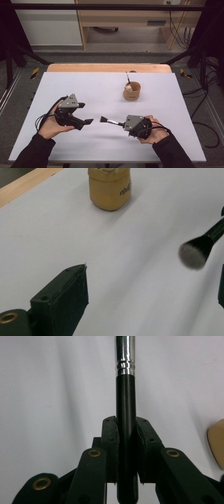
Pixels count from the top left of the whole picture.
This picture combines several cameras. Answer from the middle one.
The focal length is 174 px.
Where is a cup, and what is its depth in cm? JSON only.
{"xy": [110, 186], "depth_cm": 29.4}
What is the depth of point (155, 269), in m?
0.264
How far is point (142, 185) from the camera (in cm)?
38.2
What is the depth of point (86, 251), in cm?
28.2
